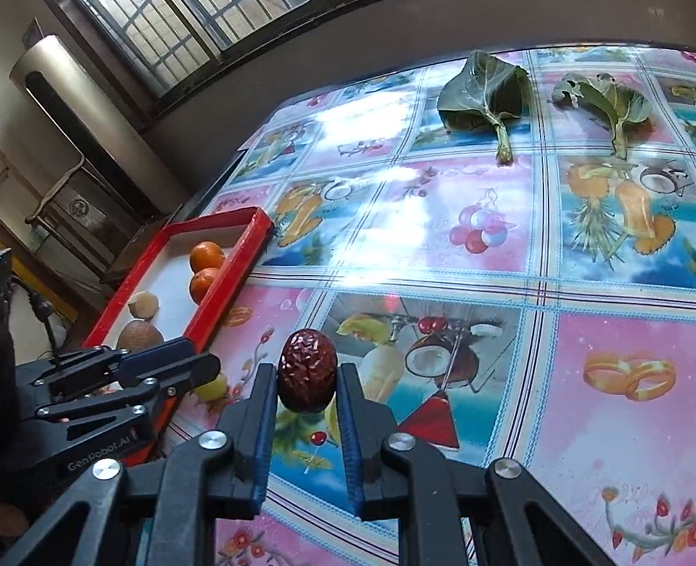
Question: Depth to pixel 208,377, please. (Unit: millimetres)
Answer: Approximately 187 mm

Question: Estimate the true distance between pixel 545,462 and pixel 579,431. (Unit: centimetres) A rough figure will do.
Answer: Approximately 2 cm

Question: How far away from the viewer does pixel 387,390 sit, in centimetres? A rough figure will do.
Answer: Approximately 18 cm

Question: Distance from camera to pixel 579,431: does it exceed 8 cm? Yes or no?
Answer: Yes

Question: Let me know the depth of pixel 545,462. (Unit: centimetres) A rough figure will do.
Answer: Approximately 12 cm

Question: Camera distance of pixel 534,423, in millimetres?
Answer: Approximately 132 mm

